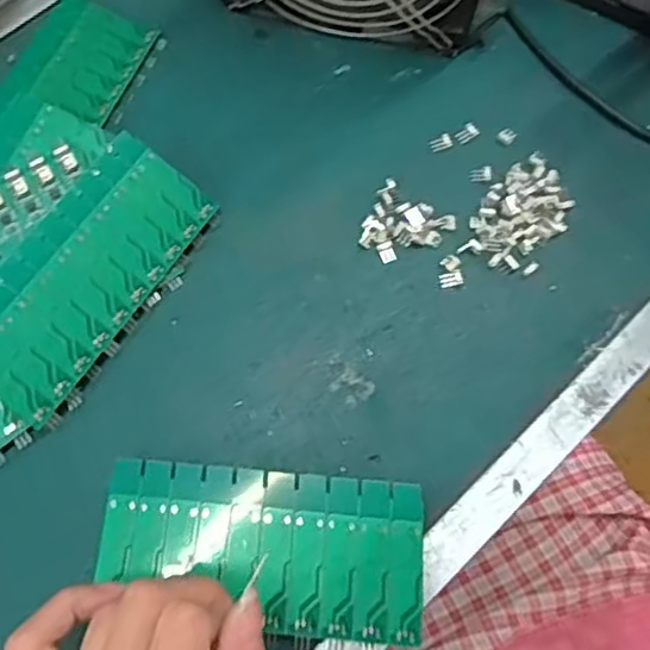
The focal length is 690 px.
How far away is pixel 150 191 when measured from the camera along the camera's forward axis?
0.344 m

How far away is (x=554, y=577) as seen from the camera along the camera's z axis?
0.472 meters

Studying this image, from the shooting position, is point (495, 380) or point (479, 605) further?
point (479, 605)

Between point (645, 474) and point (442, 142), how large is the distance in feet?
2.945

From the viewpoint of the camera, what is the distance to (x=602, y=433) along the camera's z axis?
1.131 meters

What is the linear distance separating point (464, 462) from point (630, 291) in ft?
0.401

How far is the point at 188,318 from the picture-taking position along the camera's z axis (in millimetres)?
351

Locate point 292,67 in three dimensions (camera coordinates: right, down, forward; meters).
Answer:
(-0.019, -0.154, 0.394)

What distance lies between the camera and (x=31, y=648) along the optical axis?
0.249 meters

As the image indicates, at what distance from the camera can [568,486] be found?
0.482 metres

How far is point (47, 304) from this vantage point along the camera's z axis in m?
0.324

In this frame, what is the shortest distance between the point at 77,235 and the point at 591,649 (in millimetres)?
376

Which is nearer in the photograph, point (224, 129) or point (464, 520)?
point (464, 520)

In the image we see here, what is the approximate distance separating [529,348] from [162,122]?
22.9 cm

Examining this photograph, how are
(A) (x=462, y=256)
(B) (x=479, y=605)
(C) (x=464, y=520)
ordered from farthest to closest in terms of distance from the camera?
(B) (x=479, y=605), (A) (x=462, y=256), (C) (x=464, y=520)

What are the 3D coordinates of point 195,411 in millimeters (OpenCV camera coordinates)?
(-63, 39, 338)

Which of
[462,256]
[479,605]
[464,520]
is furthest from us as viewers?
[479,605]

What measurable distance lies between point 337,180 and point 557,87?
0.460 ft

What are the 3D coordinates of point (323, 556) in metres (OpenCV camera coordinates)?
(-0.002, 0.097, 0.315)

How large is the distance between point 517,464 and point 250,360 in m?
0.132

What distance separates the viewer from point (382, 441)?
13.32 inches

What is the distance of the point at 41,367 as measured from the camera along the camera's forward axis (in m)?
0.322
